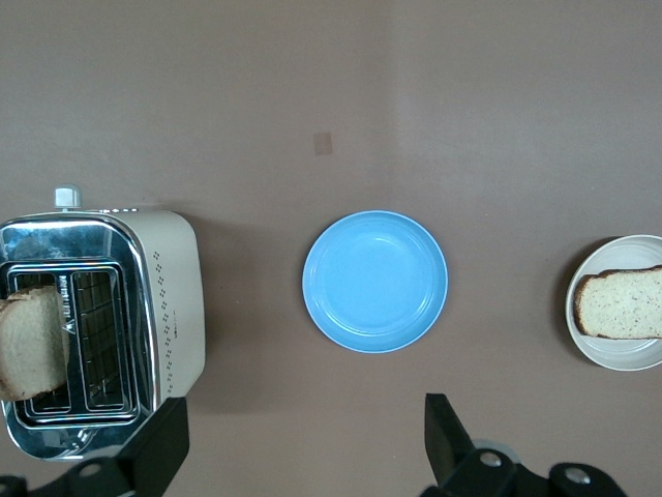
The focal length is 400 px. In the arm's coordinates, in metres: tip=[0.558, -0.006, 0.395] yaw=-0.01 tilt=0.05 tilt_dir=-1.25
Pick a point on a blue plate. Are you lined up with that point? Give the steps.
Blue plate: pixel (375, 273)
Going straight down, the gripper lands at: (321, 259)
Offset right in the picture ≈ 0.074 m
Offset up in the picture ≈ -0.022 m
Picture right, in the arm's axes = (cos(yaw), sin(yaw)) = (cos(-0.01), sin(-0.01)) = (1.000, -0.010)
Picture up, in the arm's axes = (-sin(yaw), cos(yaw)) = (0.010, 1.000)
Move = offset right · picture right + offset up · picture up = 0.074 · (1.000, -0.010) + (-0.022) · (0.010, 1.000) = (0.074, -0.023) m
New position = tip + move = (0.558, -0.006) + (0.074, -0.023) = (0.632, -0.029) m
Distance to move = √(0.074² + (-0.023)²) = 0.077 m
Lined up (within 0.02 m)? 0.077 ≥ 0.02, so no
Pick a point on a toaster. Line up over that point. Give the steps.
Toaster: pixel (122, 266)
Going straight down, the gripper lands at: (321, 259)
Offset right in the picture ≈ -0.185 m
Offset up in the picture ≈ 0.023 m
Picture right, in the arm's axes = (cos(yaw), sin(yaw)) = (cos(-0.01), sin(-0.01)) = (1.000, -0.010)
Picture up, in the arm's axes = (-sin(yaw), cos(yaw)) = (0.010, 1.000)
Move = offset right · picture right + offset up · picture up = -0.185 · (1.000, -0.010) + 0.023 · (0.010, 1.000) = (-0.185, 0.025) m
New position = tip + move = (0.558, -0.006) + (-0.185, 0.025) = (0.373, 0.019) m
Distance to move = √((-0.185)² + 0.025²) = 0.187 m
Already lined up (within 0.02 m)? 0.187 ≥ 0.02, so no
